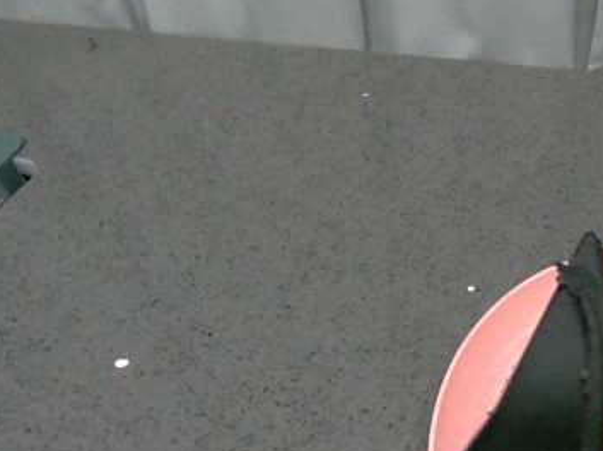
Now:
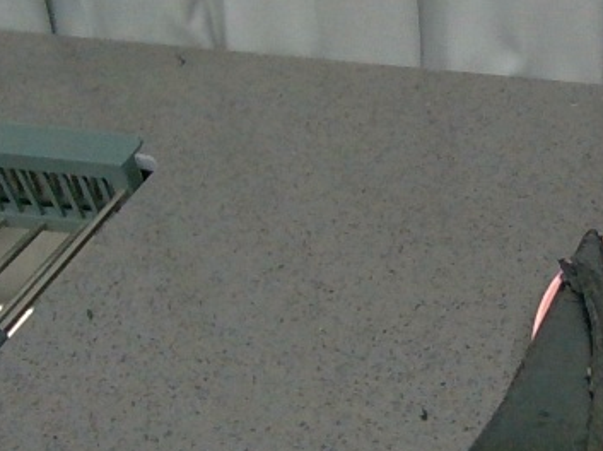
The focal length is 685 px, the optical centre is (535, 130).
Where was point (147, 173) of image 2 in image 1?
[27, 179]
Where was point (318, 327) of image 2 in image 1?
[185, 383]
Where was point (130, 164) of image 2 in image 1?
[7, 169]
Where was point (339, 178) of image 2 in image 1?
[246, 187]
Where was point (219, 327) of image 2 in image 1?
[63, 382]
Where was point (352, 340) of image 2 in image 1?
[223, 402]
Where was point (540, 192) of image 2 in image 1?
[483, 204]
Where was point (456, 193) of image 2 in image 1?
[382, 206]
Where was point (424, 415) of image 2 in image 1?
out of view
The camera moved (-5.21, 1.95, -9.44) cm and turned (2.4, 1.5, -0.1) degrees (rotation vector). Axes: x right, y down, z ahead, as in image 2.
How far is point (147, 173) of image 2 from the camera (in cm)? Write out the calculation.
Match in image 1: (27, 179)
Lens distortion: too large to triangulate
Estimated depth ≈ 58.2 cm
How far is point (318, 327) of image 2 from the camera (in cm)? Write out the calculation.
Match in image 1: (185, 383)
Lens distortion: small
Corrected for the turn = (185, 383) rotated by (-2.4, -1.5, 0.1) degrees = (155, 419)
Disparity in x = 155 - 318 = -163 px
Pixels from centre = 155 - 535 = -380 px
Depth = (focal length × move right - pixels from centre × move ahead) / disparity = (685 × (-5.21) - (-380) × (-9.44)) / (-163) = (-3568.85 - 3587.2) / (-163) = -7156.05 / (-163) = 43.9 cm
